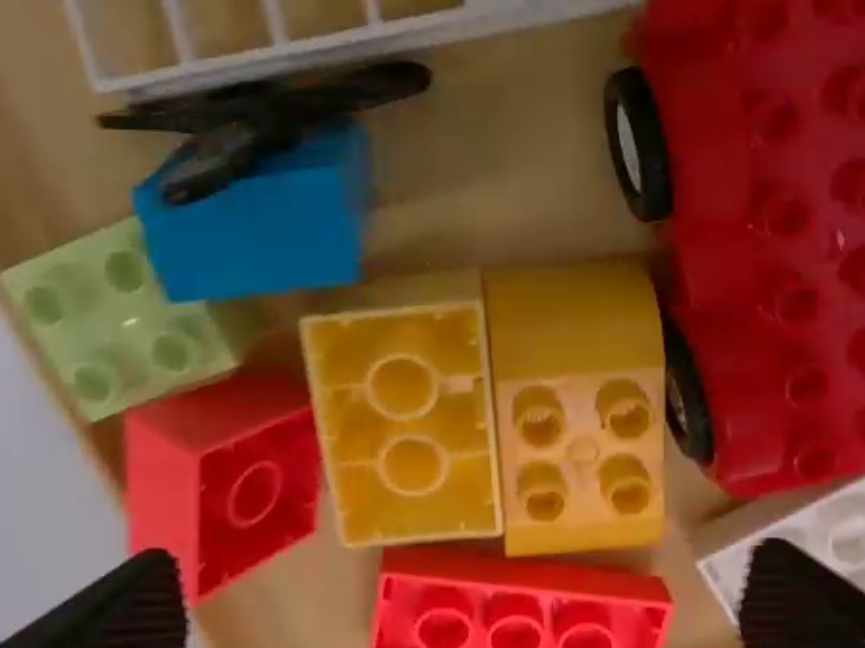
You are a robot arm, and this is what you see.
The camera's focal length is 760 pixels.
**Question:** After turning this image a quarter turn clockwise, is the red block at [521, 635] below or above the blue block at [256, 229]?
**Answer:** Below.

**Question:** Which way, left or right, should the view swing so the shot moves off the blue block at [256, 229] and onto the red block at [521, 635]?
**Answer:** Right.

